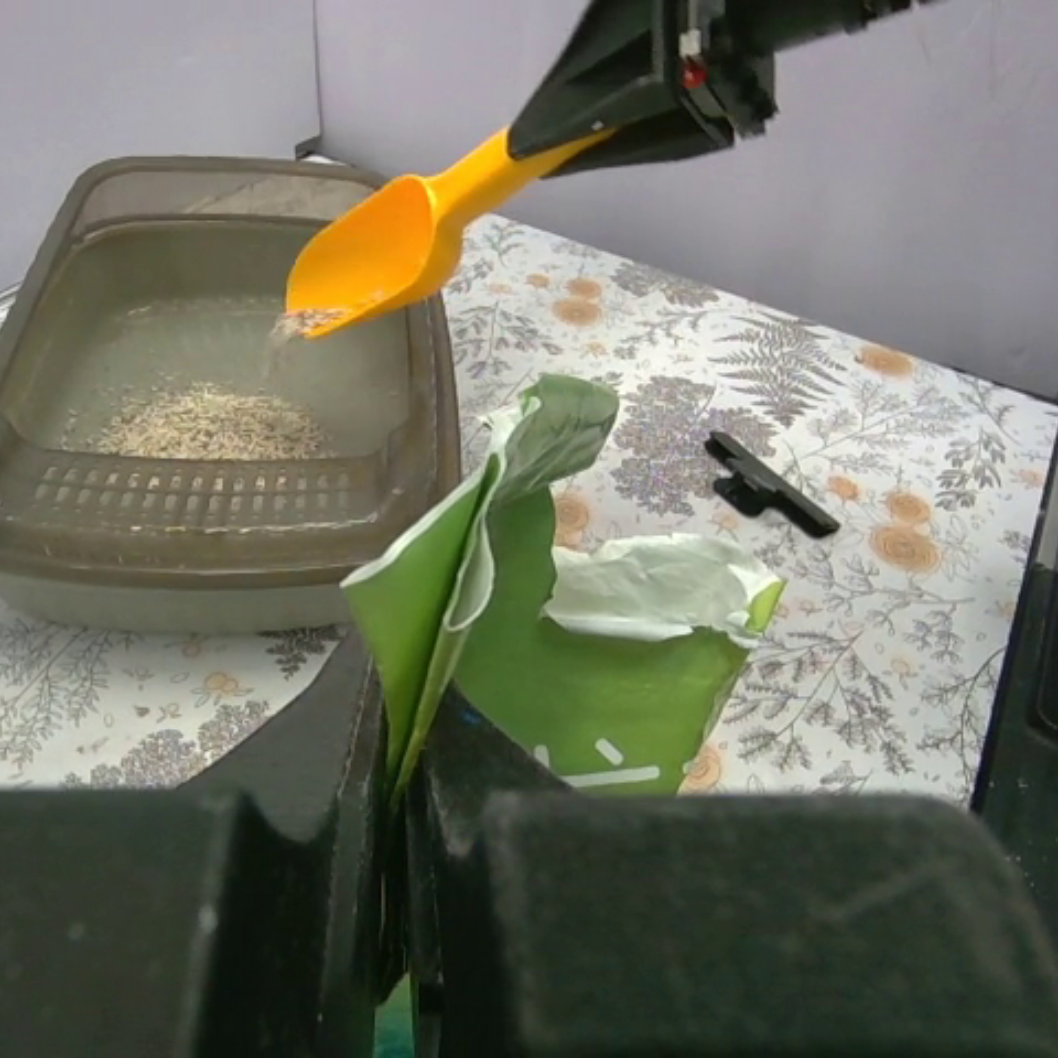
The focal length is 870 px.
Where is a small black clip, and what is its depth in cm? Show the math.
Pixel: (754, 486)
Edges: (710, 453), (815, 537)
Size in the image = sqrt((815 - 710)^2 + (537 - 453)^2) = 134 px
Real size: about 8.6 cm
Depth = focal length * real size / size in the image = 870 * 8.6 / 134 = 55.8 cm
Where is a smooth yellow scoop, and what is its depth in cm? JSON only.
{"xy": [386, 254], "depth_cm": 44.7}
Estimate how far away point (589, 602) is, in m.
0.209
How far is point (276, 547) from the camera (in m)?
0.388
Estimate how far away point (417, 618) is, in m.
0.091
